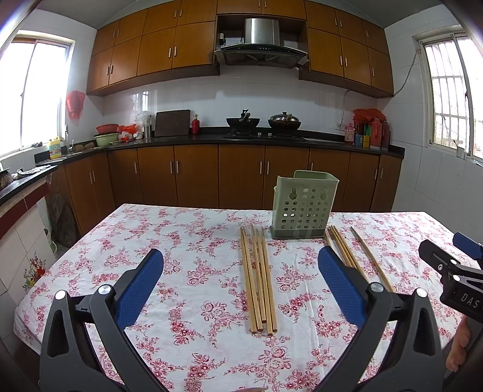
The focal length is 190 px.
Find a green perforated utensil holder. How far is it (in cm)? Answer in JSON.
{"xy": [304, 197], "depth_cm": 35.9}
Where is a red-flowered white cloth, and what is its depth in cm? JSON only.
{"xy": [190, 332], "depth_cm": 18.1}
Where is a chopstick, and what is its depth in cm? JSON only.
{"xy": [381, 274], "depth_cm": 25.8}
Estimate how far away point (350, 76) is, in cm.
133.4
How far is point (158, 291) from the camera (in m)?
0.240
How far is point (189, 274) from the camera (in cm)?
28.4
